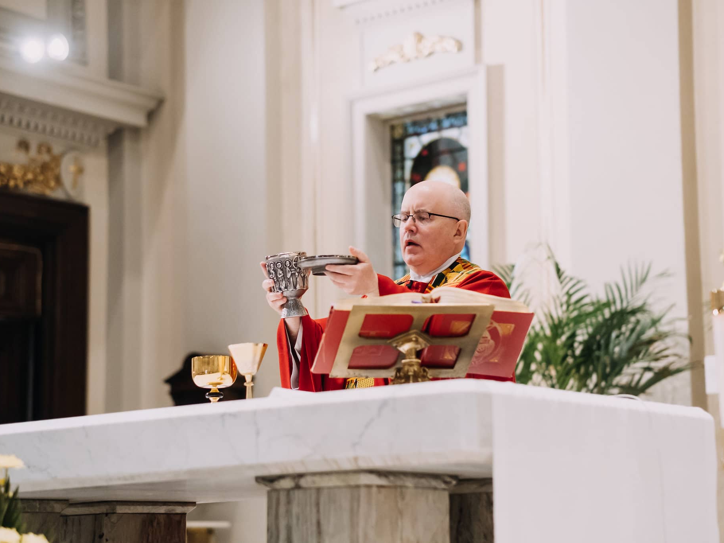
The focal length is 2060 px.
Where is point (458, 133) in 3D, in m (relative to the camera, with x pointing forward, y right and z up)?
(13.49, 0.63, 0.90)

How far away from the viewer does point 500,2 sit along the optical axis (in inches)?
502

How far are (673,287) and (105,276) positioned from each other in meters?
5.42

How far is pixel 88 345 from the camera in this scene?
47.7 ft

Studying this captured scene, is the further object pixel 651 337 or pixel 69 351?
pixel 69 351

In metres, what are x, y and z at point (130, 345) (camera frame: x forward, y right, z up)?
(14.76, -1.65, -0.53)

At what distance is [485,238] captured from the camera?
1236 centimetres

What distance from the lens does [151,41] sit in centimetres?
1519

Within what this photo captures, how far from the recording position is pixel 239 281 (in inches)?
541

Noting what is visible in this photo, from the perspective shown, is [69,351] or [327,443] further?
[69,351]

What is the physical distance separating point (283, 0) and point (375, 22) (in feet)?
3.16

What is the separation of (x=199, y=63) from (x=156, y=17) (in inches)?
31.9

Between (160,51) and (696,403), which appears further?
(160,51)

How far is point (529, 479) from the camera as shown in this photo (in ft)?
11.5

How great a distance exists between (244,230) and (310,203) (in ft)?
1.61

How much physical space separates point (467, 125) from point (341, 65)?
1.15 meters

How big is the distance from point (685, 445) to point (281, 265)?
1.17m

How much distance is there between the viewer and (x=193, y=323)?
14.1 meters

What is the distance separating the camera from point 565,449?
3.74m

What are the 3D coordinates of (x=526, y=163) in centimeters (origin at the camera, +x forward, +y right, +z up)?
(1228, 98, 64)

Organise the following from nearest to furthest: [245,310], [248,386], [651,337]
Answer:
[248,386]
[651,337]
[245,310]

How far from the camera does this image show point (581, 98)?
1157 centimetres

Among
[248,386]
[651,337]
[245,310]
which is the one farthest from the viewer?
[245,310]
